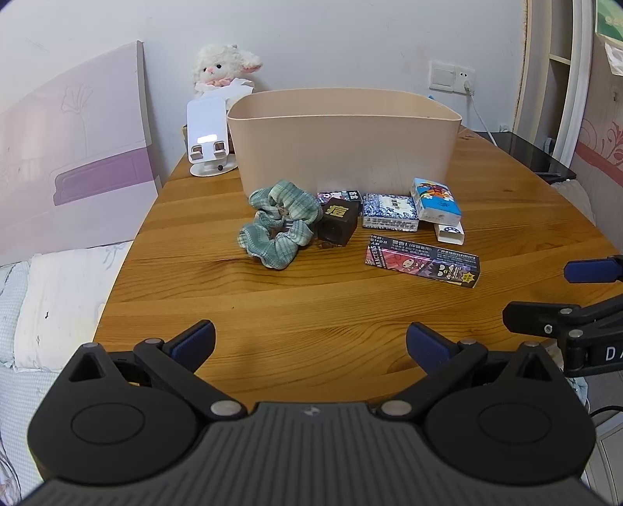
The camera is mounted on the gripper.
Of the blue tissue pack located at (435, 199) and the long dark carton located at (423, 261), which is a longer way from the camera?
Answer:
the blue tissue pack
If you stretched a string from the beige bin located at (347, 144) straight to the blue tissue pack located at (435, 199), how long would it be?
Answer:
12 cm
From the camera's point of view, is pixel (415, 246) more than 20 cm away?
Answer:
yes
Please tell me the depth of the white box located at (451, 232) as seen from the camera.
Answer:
30 cm
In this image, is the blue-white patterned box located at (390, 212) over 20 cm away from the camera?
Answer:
yes
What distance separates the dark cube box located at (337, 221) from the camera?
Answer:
29 cm
